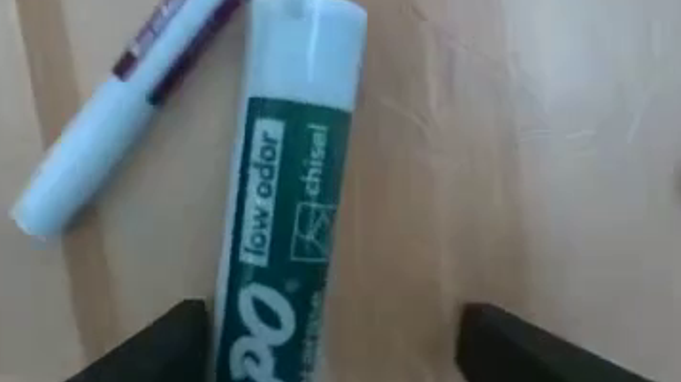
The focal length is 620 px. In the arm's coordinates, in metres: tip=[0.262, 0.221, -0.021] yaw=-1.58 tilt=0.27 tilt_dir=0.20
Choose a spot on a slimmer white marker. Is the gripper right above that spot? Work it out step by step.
Slimmer white marker: at (171, 50)
Going straight down, the gripper lands at: (336, 319)
Offset right in the image: about -0.025 m
Offset up in the image: about 0.044 m
Image right, in the arm's axes = (cos(yaw), sin(yaw)) = (cos(-1.58), sin(-1.58)) = (-0.009, -1.000)
Image up, in the arm's axes = (-sin(yaw), cos(yaw)) = (1.000, -0.009)
Move = offset right * image right + offset up * image up = -0.025 * (-0.009, -1.000) + 0.044 * (1.000, -0.009) = (0.044, 0.025) m
New position = tip + move = (0.262, 0.221) + (0.044, 0.025) = (0.306, 0.246) m
Distance to move = sqrt(0.044^2 + 0.025^2) = 0.051 m
Lined up (within 0.02 m)? 0.051 >= 0.02, so no
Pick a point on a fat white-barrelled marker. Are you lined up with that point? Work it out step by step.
Fat white-barrelled marker: at (276, 272)
Going straight down, the gripper lands at: (336, 319)
Offset right in the image: about -0.009 m
Offset up in the image: about 0.014 m
Image right, in the arm's axes = (cos(yaw), sin(yaw)) = (cos(-1.58), sin(-1.58)) = (-0.009, -1.000)
Image up, in the arm's axes = (-sin(yaw), cos(yaw)) = (1.000, -0.009)
Move = offset right * image right + offset up * image up = -0.009 * (-0.009, -1.000) + 0.014 * (1.000, -0.009) = (0.014, 0.009) m
New position = tip + move = (0.262, 0.221) + (0.014, 0.009) = (0.276, 0.230) m
Distance to move = sqrt(0.014^2 + 0.009^2) = 0.017 m
Lined up (within 0.02 m)? 0.017 < 0.02, so yes
